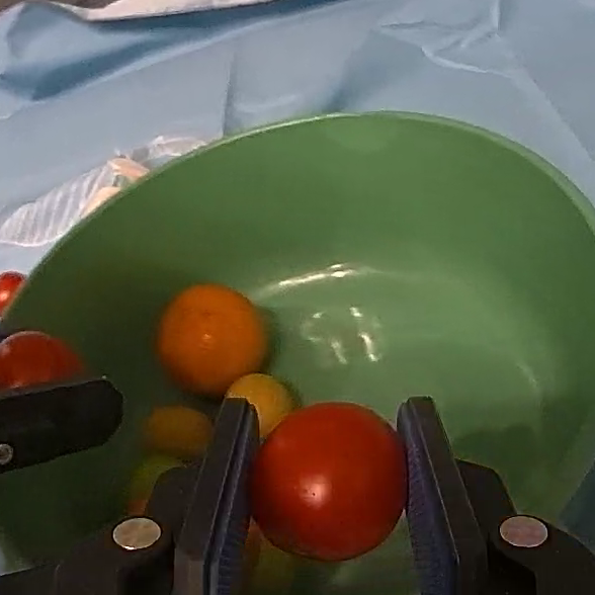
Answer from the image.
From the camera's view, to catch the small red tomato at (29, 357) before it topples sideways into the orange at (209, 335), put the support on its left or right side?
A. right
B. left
A. right

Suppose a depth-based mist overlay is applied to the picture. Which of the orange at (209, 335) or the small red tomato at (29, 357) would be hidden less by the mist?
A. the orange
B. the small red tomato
B. the small red tomato

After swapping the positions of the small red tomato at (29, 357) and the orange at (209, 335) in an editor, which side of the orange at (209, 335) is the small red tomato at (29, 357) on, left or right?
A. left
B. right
B. right

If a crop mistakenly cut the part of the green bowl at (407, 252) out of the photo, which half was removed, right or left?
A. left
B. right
B. right

